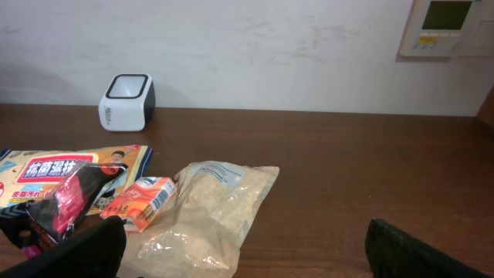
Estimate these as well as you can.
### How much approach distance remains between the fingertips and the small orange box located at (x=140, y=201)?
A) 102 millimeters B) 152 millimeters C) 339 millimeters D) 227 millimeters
B)

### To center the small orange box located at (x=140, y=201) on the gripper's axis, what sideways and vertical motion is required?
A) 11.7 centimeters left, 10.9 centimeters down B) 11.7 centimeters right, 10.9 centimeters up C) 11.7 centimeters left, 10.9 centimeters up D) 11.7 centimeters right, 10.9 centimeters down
A)

